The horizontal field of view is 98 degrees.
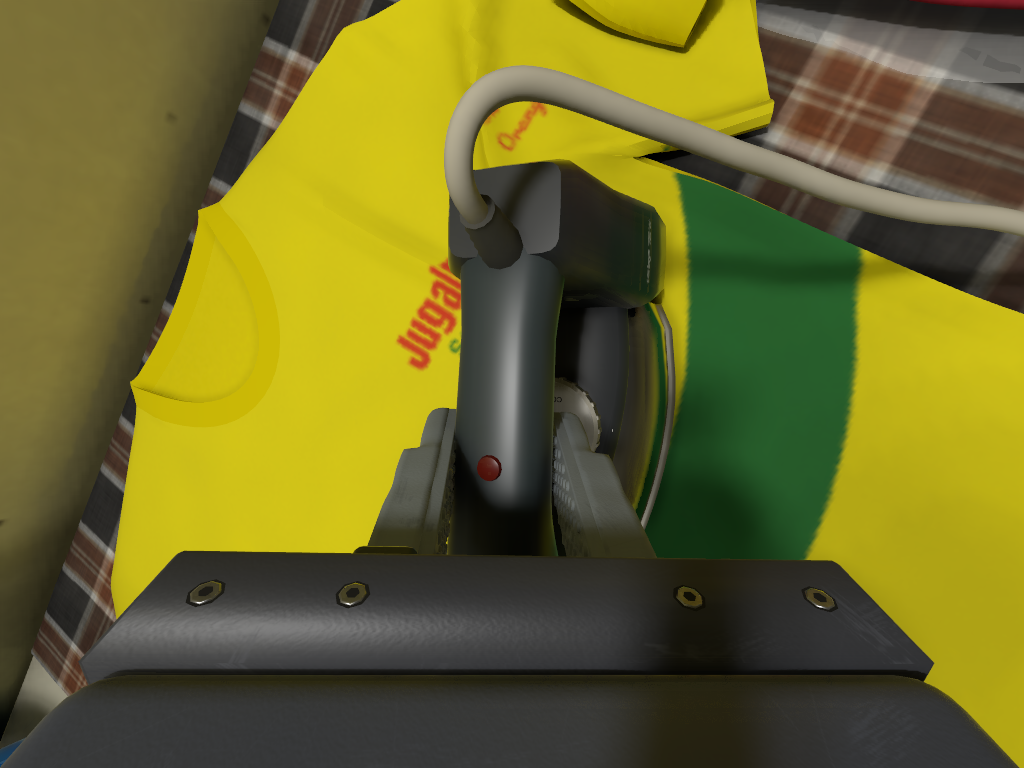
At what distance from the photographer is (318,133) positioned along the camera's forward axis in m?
0.301

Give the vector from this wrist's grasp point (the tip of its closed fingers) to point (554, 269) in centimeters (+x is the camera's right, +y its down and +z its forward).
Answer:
(1.6, -5.3, -2.8)

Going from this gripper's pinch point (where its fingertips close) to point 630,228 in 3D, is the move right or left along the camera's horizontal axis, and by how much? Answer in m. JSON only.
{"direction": "right", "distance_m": 0.049}

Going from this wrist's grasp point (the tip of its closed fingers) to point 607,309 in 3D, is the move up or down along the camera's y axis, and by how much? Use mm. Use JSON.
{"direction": "up", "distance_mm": 51}

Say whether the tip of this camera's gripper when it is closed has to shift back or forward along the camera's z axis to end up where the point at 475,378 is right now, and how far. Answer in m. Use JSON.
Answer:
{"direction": "back", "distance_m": 0.028}

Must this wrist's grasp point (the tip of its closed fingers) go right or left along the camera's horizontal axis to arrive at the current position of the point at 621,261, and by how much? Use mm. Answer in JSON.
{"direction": "right", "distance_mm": 45}

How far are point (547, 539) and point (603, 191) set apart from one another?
11.6 cm

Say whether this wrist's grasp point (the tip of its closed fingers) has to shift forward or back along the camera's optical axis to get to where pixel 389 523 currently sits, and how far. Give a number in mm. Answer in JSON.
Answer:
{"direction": "back", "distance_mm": 64}

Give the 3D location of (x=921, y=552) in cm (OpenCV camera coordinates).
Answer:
(18.6, 7.6, 20.2)

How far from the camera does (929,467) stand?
0.201 meters

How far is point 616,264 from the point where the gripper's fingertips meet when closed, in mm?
76

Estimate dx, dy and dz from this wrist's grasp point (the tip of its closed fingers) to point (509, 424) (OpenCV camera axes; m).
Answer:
(0.002, -0.006, -0.032)

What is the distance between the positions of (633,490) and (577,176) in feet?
0.454

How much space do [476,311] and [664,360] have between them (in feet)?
0.381

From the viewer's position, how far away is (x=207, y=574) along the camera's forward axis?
6.7 centimetres

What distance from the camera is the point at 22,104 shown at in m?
0.254

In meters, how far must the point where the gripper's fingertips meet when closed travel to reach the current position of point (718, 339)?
0.132

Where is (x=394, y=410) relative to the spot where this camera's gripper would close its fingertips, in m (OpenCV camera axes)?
(-0.073, -0.001, 0.124)

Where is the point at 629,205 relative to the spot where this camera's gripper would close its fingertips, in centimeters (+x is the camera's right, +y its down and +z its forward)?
(4.8, -8.7, 0.9)

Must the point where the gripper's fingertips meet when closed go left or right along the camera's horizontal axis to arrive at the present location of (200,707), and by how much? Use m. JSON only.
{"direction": "left", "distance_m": 0.031}
